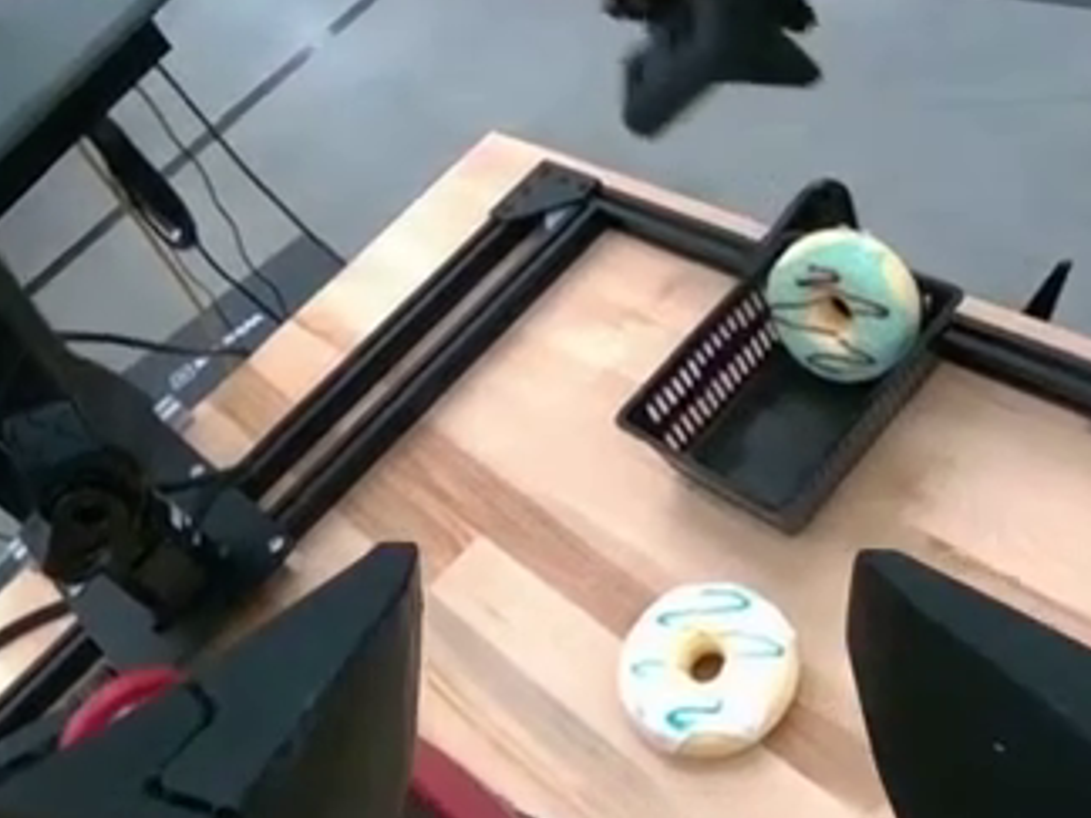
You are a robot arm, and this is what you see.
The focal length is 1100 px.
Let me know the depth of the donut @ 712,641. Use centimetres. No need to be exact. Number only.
52
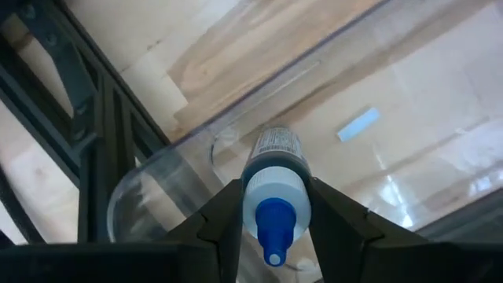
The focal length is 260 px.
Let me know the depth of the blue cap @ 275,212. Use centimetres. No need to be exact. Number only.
9
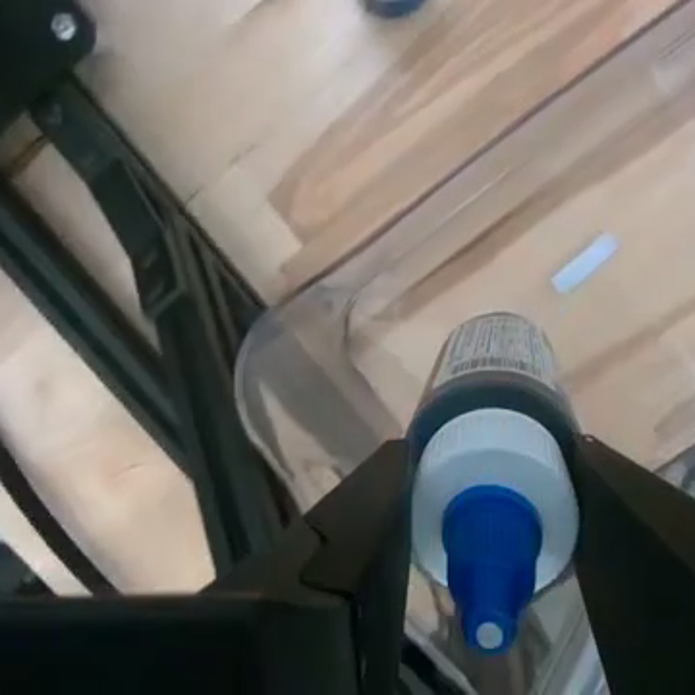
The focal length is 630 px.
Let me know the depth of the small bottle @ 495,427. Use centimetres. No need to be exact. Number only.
10
